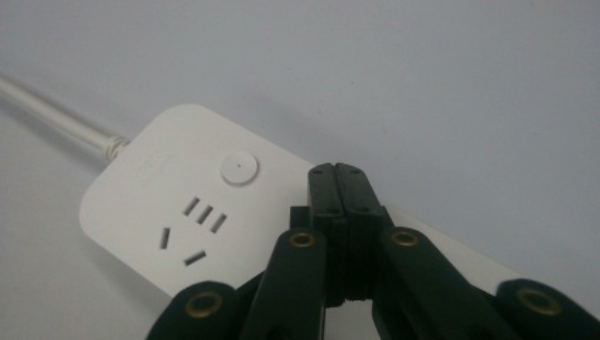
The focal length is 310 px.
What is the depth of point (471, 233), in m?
0.143
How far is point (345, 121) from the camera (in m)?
0.167
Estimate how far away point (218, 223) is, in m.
0.111
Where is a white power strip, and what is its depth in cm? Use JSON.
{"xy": [186, 203], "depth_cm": 11.4}
